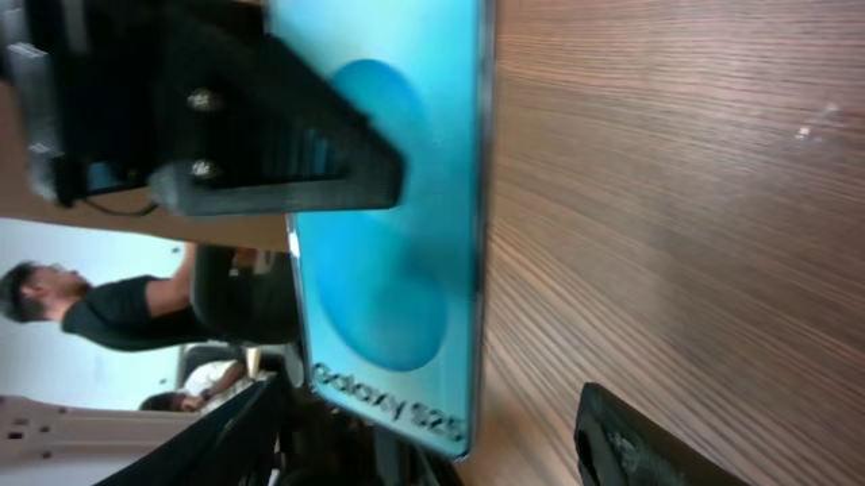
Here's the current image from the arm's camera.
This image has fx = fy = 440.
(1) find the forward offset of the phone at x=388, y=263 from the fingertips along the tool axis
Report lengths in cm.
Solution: 4.1 cm.
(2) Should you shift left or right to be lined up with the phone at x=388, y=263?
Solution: Left.
